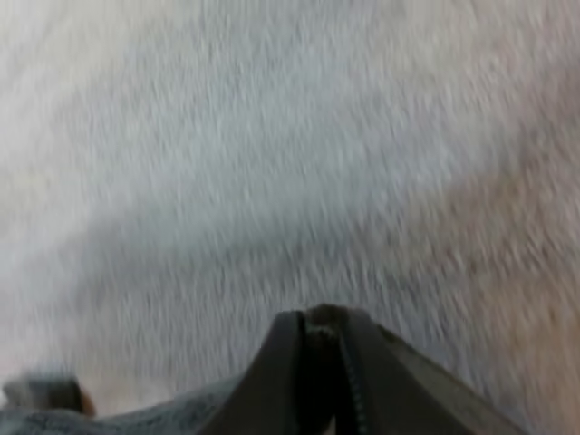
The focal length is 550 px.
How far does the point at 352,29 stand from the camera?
0.862ft

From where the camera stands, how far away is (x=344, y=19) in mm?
265

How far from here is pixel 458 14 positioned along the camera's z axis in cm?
23.5
